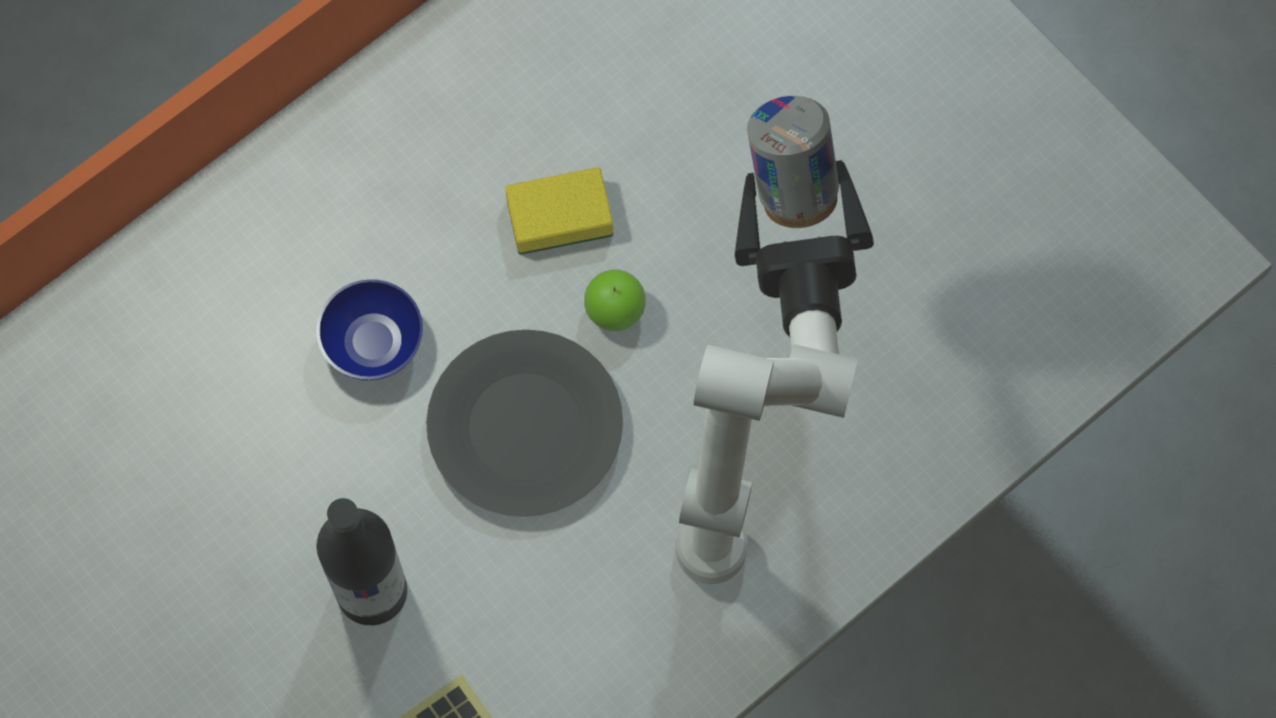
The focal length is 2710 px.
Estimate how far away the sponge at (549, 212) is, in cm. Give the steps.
Actual size ≈ 10.8 cm
Edge pixels: (511, 220), (608, 201)
Apparent size = sqrt((608 - 511)^2 + (220 - 201)^2) = 99 px
Depth = focal length * actual size / apparent size = 2710 * 10.8 / 99 = 295.6 cm
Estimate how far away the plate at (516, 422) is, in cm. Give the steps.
Actual size ≈ 21.1 cm
Edge pixels: (427, 422), (622, 422)
Apparent size = 622 - 427 = 195 px
Depth = focal length * actual size / apparent size = 2710 * 21.1 / 195 = 293.2 cm
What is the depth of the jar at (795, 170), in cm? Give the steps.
Actual size ≈ 13.7 cm
Edge pixels: (783, 97), (805, 227)
Apparent size = sqrt((805 - 783)^2 + (227 - 97)^2) = 132 px
Depth = focal length * actual size / apparent size = 2710 * 13.7 / 132 = 281.3 cm
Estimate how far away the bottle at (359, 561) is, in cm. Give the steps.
Actual size ≈ 7.4 cm
Edge pixels: (324, 573), (396, 549)
Apparent size = sqrt((396 - 324)^2 + (573 - 549)^2) = 76 px
Depth = focal length * actual size / apparent size = 2710 * 7.4 / 76 = 263.9 cm
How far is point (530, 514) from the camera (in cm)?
288.2
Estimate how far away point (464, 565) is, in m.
2.885
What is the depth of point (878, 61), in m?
3.078
